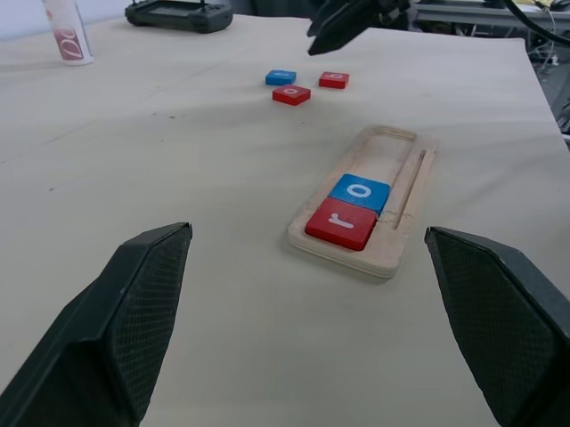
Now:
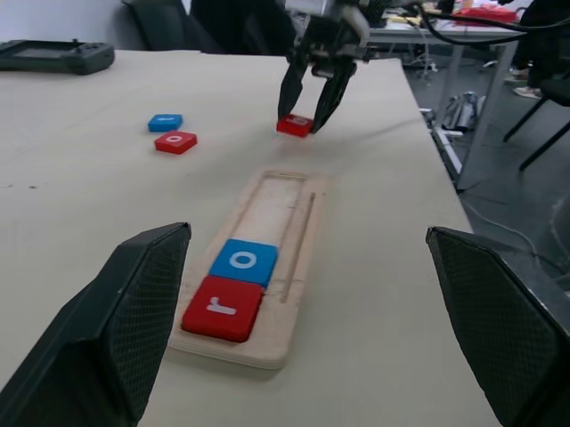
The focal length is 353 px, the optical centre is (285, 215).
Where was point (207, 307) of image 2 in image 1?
[329, 219]
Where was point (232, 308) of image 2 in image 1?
[349, 223]
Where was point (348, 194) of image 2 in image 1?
[459, 155]
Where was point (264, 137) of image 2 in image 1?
[375, 98]
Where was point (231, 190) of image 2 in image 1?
[344, 138]
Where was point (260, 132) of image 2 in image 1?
[371, 94]
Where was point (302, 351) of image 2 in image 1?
[411, 269]
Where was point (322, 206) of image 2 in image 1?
[433, 161]
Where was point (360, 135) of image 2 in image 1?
[473, 106]
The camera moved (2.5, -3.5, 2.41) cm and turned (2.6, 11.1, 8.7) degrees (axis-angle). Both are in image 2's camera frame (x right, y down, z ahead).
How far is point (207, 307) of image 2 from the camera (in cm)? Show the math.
In image 1: (329, 219)
Lens distortion: small
Corrected for the turn = (329, 219) rotated by (-2.6, -11.1, -8.7) degrees = (262, 233)
Parallax in y = 233 − 307 = -74 px
Pixels from centre = 233 − 215 = 18 px
Depth = (focal length × move down − pixels from centre × move ahead) ÷ parallax = (353 × (-3.5) − 18 × 2.41) ÷ (-74) = (-1235.5 − 43.38) ÷ (-74) = -1278.88 ÷ (-74) = 17.3 cm
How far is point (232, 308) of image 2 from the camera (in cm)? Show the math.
In image 1: (349, 223)
Lens distortion: small
Corrected for the turn = (349, 223) rotated by (-2.6, -11.1, -8.7) degrees = (282, 234)
Parallax in y = 234 − 308 = -74 px
Pixels from centre = 234 − 215 = 19 px
Depth = (focal length × move down − pixels from centre × move ahead) ÷ parallax = (353 × (-3.5) − 19 × 2.41) ÷ (-74) = (-1235.5 − 45.79) ÷ (-74) = -1281.29 ÷ (-74) = 17.3 cm
